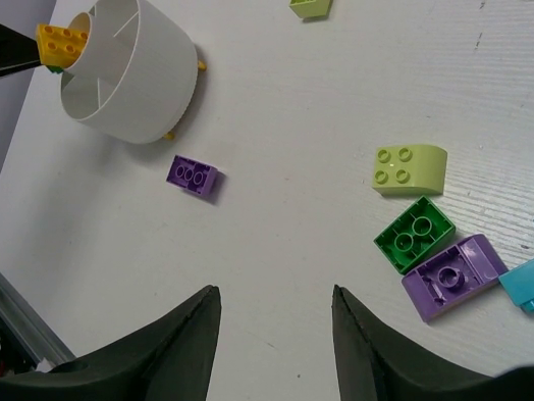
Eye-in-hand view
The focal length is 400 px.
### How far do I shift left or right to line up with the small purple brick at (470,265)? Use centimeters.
11.5 cm to the right

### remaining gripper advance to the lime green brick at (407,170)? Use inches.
5.6 in

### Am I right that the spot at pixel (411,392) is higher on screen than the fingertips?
no

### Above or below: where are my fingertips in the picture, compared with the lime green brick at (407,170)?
below

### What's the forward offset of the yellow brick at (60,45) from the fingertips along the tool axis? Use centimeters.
32.0 cm

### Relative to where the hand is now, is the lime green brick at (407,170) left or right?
right

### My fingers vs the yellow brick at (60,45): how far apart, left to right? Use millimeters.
225 mm to the left

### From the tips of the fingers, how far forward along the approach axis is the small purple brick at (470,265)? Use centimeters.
6.7 cm

